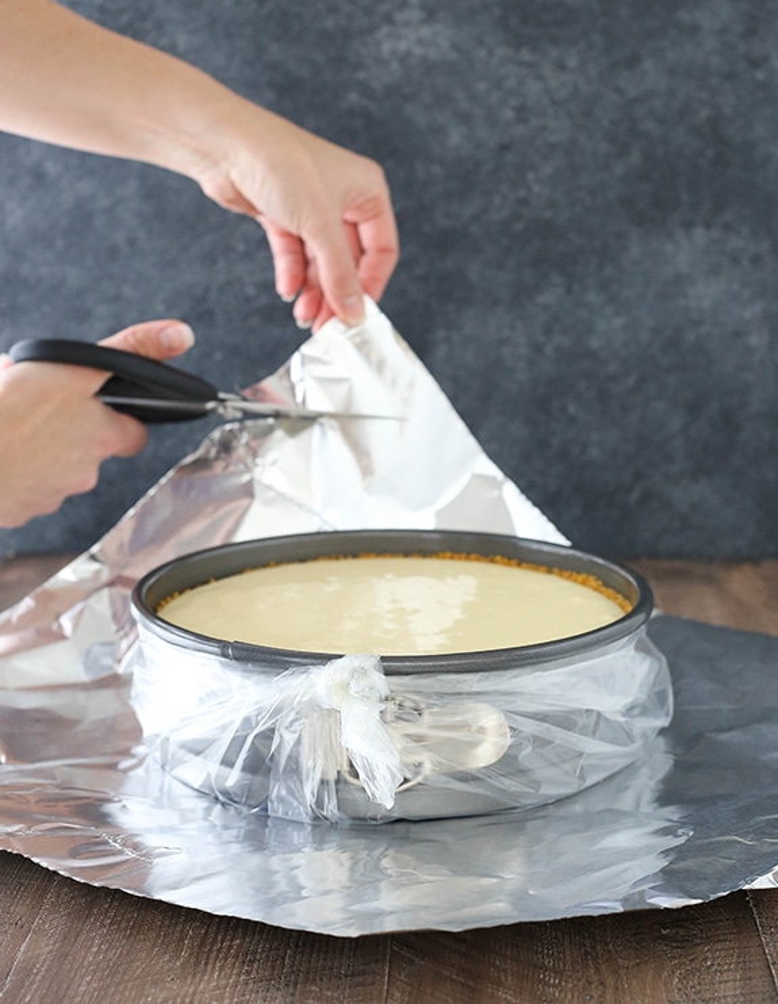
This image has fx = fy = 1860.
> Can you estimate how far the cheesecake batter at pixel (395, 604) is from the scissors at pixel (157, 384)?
7.6 in.
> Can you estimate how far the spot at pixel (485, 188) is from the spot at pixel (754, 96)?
7.0 in.
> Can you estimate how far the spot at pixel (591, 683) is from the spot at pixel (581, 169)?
19.1 in.
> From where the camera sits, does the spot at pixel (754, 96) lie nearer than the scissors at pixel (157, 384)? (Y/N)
N.
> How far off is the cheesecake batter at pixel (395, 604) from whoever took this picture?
34.0 in.
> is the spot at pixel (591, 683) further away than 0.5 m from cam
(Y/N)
Y.
